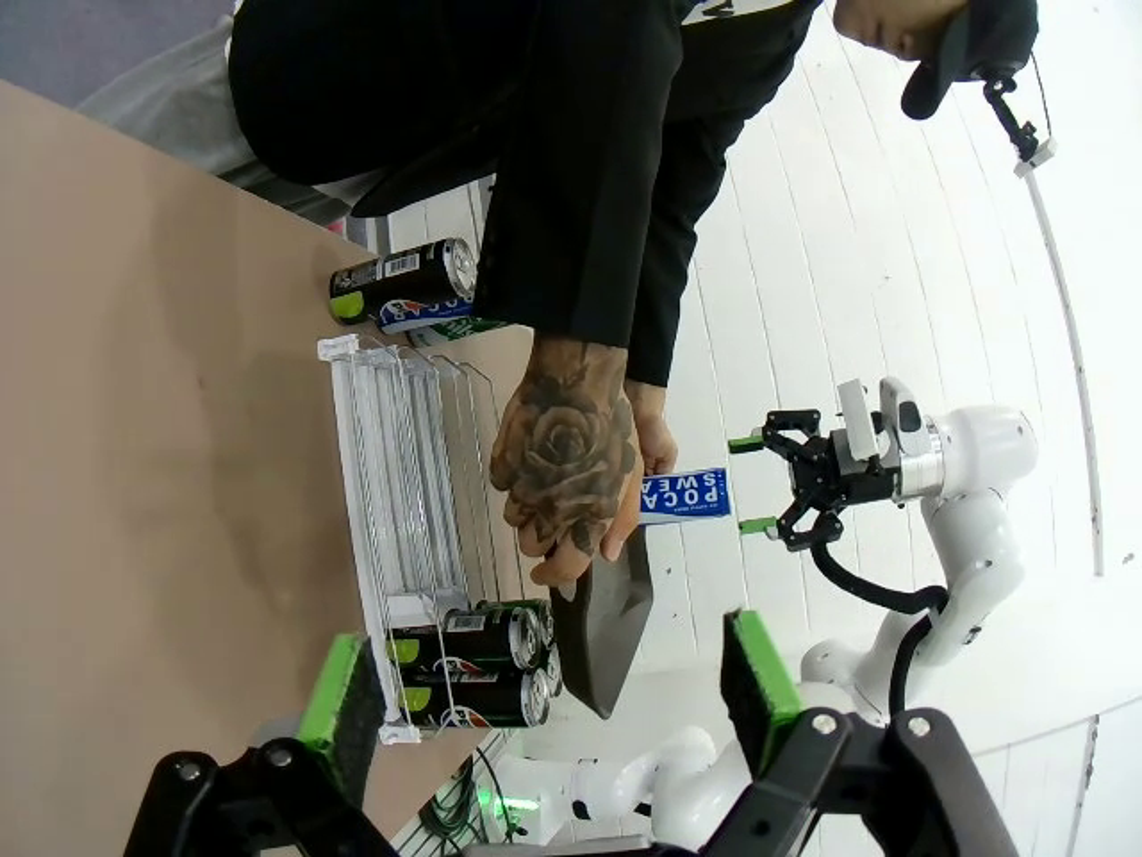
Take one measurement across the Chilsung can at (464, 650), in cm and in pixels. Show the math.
True size ~ 5.5 cm
Edge pixels: (463, 611), (465, 672)
Size in the image = sqrt((465 - 463)**2 + (672 - 611)**2) = 61 px
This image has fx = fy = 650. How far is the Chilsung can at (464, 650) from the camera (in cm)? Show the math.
Distance = focal length * true size / size in the image = 650 * 5.5 / 61 = 58.6 cm
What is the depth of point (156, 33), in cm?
116.5
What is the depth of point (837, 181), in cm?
201.1
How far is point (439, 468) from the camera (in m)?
0.749
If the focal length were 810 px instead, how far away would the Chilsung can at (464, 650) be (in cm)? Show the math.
Distance = focal length * true size / size in the image = 810 * 5.5 / 61 = 73.0 cm
